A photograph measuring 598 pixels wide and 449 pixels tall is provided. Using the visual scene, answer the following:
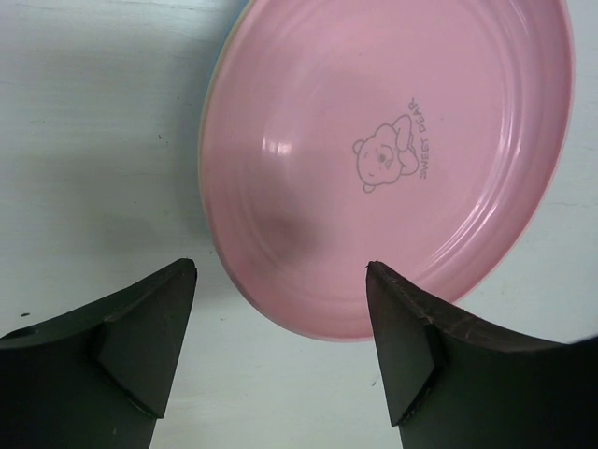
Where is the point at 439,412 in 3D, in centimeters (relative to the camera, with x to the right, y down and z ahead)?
(3.1, 3.8, 7.6)

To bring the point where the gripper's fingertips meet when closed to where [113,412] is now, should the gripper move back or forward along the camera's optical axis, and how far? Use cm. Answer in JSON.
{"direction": "back", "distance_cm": 6.4}

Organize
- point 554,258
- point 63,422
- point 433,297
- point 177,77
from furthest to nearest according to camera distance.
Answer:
point 554,258 → point 177,77 → point 433,297 → point 63,422

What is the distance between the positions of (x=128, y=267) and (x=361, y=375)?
0.22 m

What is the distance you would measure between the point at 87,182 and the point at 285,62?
10.8 cm

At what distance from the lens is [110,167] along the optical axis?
17.2 centimetres

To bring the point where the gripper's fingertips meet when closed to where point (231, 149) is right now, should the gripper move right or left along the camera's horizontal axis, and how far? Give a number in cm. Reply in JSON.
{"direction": "left", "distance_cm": 2.1}

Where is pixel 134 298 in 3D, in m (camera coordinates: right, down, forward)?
(-0.043, 0.019, 0.100)

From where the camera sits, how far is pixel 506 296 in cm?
33.5

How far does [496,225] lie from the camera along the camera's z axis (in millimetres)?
230

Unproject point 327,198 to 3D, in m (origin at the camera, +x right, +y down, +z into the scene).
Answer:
(0.020, -0.016, 0.202)

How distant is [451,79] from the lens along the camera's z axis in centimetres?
19.0

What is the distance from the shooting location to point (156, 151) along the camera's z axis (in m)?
0.17

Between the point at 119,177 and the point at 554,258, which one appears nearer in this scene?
the point at 119,177

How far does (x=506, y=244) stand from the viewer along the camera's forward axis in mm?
225

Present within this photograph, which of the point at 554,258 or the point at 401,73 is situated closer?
the point at 401,73

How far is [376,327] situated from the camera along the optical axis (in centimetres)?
13.2

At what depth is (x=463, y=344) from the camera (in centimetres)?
6.6

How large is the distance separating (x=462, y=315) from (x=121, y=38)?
160mm

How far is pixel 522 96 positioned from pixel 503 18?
47 mm

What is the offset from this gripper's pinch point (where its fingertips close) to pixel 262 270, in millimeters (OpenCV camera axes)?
(-10, 5, 38)

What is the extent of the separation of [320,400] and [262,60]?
0.941 ft

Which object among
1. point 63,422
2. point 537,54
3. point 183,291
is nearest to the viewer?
point 63,422

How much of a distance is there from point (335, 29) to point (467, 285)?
0.550 ft

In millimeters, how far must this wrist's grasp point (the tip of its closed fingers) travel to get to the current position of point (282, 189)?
53

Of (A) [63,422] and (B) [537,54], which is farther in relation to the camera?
(B) [537,54]

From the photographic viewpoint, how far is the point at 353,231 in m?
0.22
